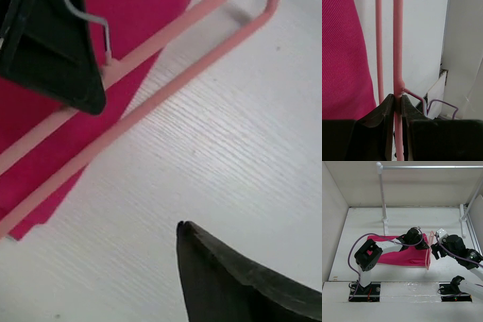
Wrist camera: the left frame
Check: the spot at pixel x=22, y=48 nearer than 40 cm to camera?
Yes.
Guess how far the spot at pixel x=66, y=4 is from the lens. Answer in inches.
8 in.
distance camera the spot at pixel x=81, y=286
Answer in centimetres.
34 cm.
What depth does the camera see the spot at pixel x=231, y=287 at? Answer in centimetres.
9 cm.
